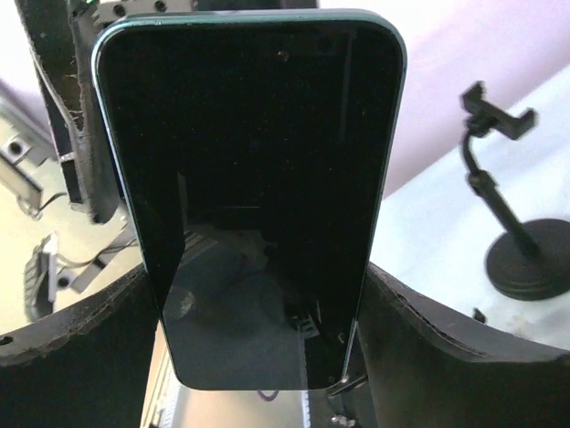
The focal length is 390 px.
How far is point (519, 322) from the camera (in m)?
0.430
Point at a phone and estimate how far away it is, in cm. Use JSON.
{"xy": [249, 96], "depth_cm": 8.7}
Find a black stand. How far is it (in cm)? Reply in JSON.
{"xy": [540, 261], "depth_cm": 44.2}
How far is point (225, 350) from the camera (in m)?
0.148
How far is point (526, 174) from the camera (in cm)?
56.4
